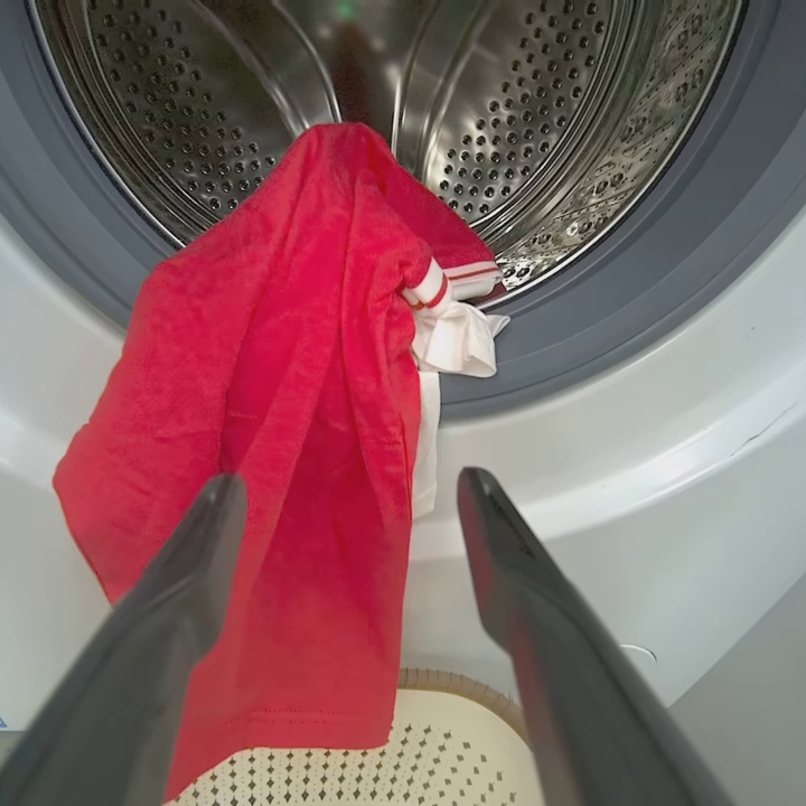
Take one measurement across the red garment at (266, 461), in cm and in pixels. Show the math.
True span: about 11.4 cm
Edges: (89, 423), (410, 492)
Span in pixels = sqrt((410 - 89)^2 + (492 - 423)^2) = 328 px
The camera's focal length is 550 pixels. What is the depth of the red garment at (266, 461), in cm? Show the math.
Depth = focal length * true span / span in pixels = 550 * 11.4 / 328 = 19.1 cm
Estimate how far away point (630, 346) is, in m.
0.245
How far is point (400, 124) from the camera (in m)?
0.499
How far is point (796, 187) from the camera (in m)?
0.205
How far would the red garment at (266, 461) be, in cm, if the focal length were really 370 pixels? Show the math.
Depth = focal length * true span / span in pixels = 370 * 11.4 / 328 = 12.9 cm
